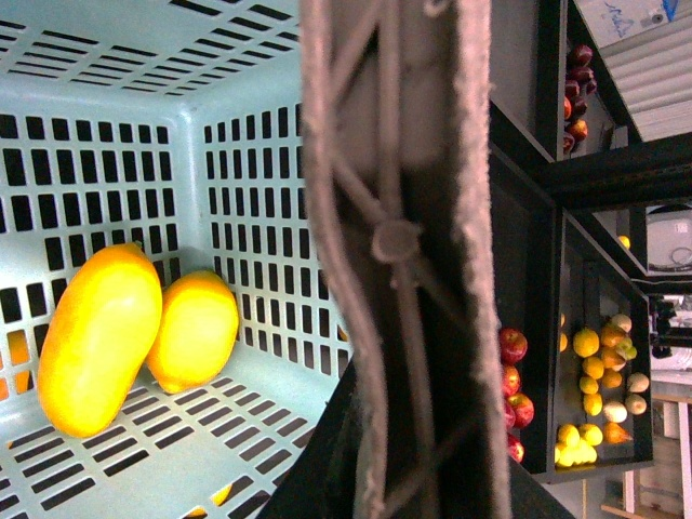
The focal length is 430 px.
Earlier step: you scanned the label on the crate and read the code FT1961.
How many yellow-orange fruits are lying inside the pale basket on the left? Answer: There are two yellow-orange fruits inside the pale basket.
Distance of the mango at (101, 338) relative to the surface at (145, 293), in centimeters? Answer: 3.5 centimeters
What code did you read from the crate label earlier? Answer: FT1961
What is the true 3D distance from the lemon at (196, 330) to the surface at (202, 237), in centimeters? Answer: 7.7 centimeters
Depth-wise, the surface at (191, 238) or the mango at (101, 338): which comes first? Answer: The mango at (101, 338)
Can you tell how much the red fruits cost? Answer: I can't tell the price of the red fruits from this photo.
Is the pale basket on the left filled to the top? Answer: No, the pale basket is mostly empty.
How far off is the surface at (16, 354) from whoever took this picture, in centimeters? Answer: 26.5 centimeters
